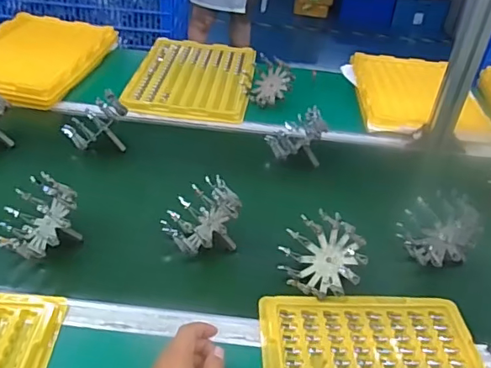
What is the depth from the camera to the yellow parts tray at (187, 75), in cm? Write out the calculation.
Edges: (125, 87), (248, 102)
Real span across the line of sight: about 28.7 cm
Span in the image = sqrt((248 - 125)^2 + (102 - 87)^2) = 124 px
Focal length: about 500 px
Depth = focal length * real span / span in the image = 500 * 28.7 / 124 = 115.7 cm
